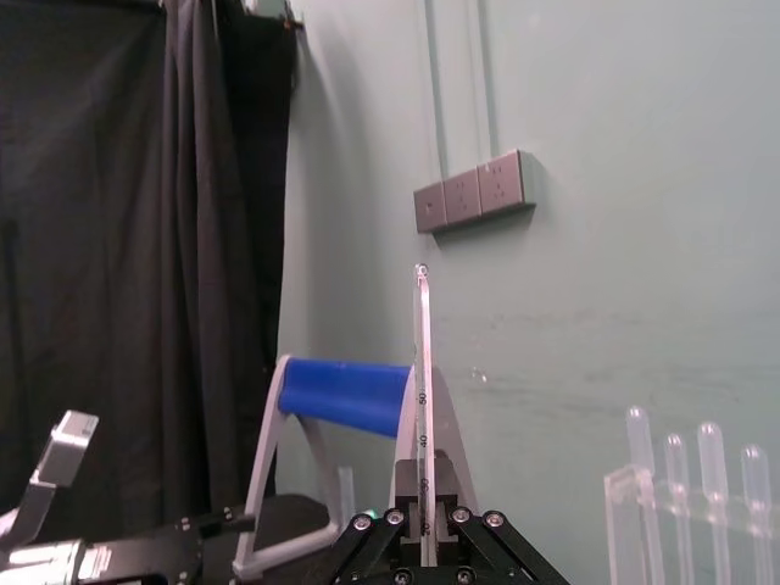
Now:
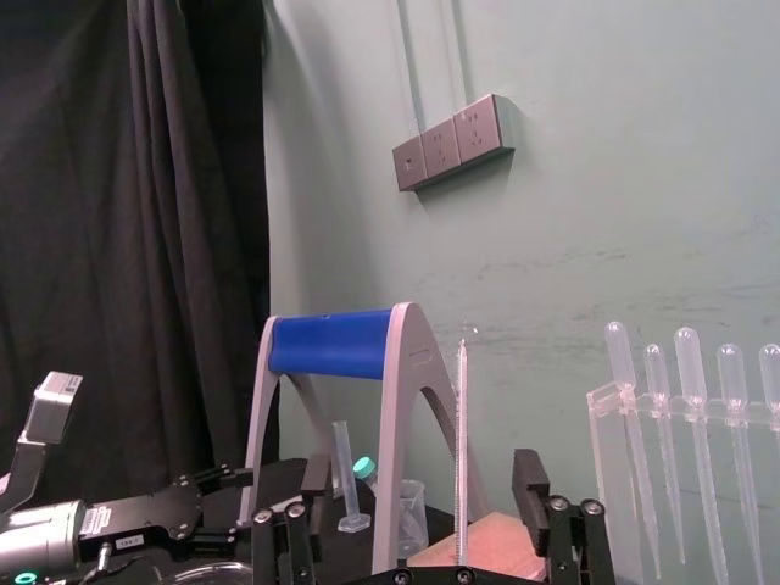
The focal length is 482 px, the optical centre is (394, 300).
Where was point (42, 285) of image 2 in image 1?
[55, 297]
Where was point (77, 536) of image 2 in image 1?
[75, 580]
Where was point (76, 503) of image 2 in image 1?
[77, 544]
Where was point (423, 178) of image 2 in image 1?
[442, 223]
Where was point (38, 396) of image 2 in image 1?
[55, 437]
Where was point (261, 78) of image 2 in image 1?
[289, 109]
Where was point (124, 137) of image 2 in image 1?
[151, 157]
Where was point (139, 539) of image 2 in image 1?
[137, 583]
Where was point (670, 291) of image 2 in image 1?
[686, 362]
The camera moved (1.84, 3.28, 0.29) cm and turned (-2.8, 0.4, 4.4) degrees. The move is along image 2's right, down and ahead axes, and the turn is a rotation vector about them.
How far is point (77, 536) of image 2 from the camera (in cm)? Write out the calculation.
In image 1: (75, 580)
Lens distortion: small
With the camera's turn undone = (75, 580) rotated by (2.8, -0.4, -4.4) degrees = (100, 573)
Shift in y = 573 - 536 = 37 px
Pixels from centre = 573 - 300 = 273 px
Depth = (focal length · move down - pixels from centre · move ahead) / shift = (482 · 3.28 - 273 · 0.29) / 37 = (1580.96 - 79.17) / 37 = 1501.79 / 37 = 40.6 cm
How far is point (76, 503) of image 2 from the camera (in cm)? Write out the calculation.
In image 1: (77, 544)
Lens distortion: small
With the camera's turn undone = (77, 544) rotated by (2.8, -0.4, -4.4) degrees = (98, 539)
Shift in y = 539 - 503 = 36 px
Pixels from centre = 539 - 300 = 239 px
Depth = (focal length · move down - pixels from centre · move ahead) / shift = (482 · 3.28 - 239 · 0.29) / 36 = (1580.96 - 69.31) / 36 = 1511.65 / 36 = 42.0 cm
